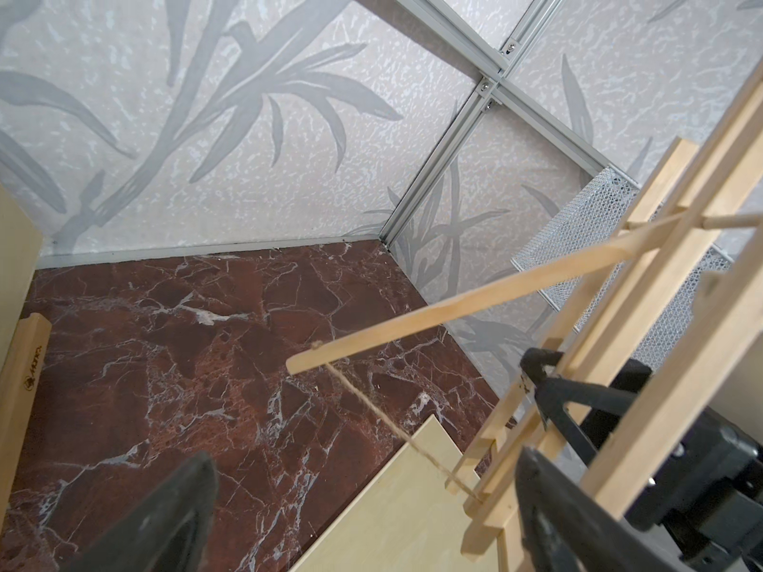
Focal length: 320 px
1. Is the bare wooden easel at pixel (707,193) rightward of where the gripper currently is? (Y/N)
Y
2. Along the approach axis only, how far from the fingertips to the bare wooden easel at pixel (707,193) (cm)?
Approximately 9.4 cm.
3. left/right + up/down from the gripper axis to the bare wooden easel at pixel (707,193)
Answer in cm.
Right: 16.6 cm and up: 5.5 cm.
